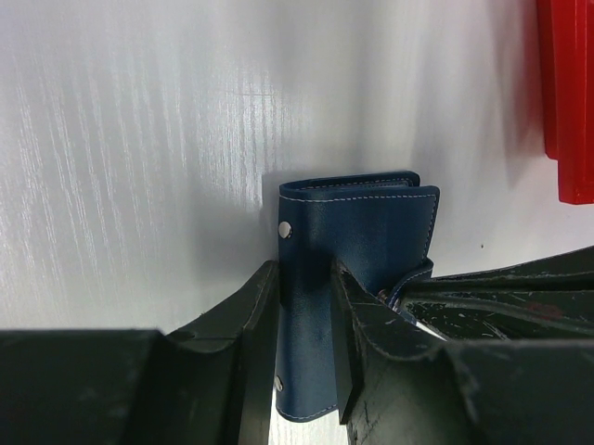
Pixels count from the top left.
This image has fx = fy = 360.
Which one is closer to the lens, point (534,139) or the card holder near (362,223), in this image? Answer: the card holder near (362,223)
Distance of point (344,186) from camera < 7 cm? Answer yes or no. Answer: no
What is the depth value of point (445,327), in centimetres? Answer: approximately 15.0 cm
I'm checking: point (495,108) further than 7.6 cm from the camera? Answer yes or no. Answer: yes
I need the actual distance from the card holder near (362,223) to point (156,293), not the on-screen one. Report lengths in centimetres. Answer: approximately 8.3 cm
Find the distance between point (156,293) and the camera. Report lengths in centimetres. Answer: approximately 13.1 cm
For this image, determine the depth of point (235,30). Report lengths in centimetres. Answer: approximately 11.6 cm
